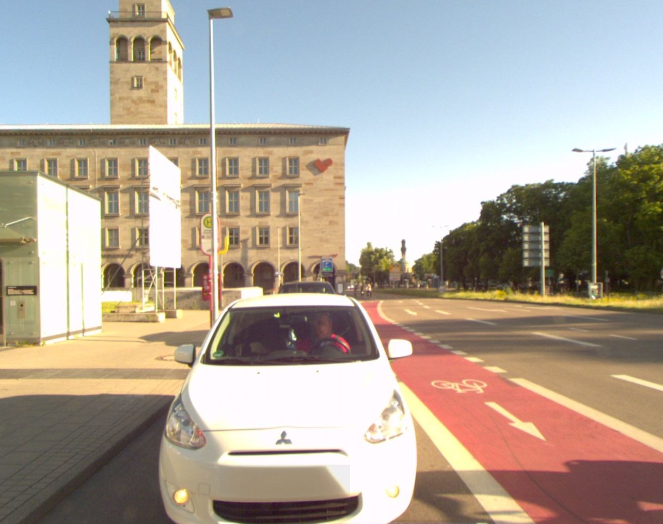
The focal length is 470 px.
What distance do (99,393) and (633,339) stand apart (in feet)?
40.2

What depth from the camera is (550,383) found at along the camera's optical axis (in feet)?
24.2

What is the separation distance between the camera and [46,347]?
11437 mm

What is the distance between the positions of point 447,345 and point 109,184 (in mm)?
53637

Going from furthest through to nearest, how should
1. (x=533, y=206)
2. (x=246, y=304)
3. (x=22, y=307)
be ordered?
(x=533, y=206)
(x=246, y=304)
(x=22, y=307)

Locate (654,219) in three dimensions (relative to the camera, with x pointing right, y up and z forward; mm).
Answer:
(34744, 4466, 51715)

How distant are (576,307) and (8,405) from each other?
24402mm

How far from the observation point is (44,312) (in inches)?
450

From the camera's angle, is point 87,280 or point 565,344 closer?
point 565,344

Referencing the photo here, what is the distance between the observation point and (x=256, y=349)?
184 inches

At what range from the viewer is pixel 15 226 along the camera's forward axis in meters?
11.1

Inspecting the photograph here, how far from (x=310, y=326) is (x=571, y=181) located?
3126 inches

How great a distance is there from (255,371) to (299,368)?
1.59 ft

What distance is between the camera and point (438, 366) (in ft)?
29.9

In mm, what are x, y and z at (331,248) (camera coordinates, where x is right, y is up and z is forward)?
(-129, 1524, 56346)

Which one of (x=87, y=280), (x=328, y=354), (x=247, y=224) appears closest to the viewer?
(x=328, y=354)

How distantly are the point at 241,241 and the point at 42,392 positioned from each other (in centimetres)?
4960

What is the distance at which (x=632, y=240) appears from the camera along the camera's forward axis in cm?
5845

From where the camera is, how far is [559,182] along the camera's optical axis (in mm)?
76687

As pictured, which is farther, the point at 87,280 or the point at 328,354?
the point at 87,280

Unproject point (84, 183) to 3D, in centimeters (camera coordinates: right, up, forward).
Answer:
(-2926, 920, 5565)

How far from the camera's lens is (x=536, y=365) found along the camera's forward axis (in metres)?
8.99

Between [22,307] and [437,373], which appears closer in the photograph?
[437,373]
